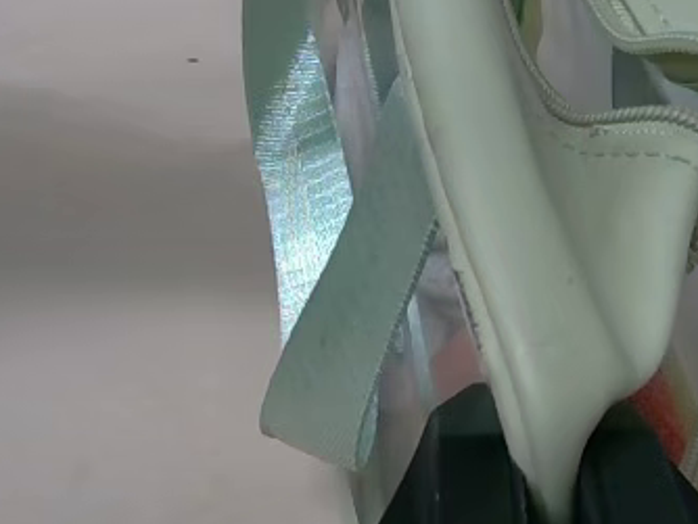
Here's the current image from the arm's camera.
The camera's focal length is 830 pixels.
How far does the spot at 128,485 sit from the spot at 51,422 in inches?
1.2
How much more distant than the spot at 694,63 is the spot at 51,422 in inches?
5.5
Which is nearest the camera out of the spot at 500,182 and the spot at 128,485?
spot at 500,182
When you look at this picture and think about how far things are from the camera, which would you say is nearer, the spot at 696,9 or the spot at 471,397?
spot at 471,397
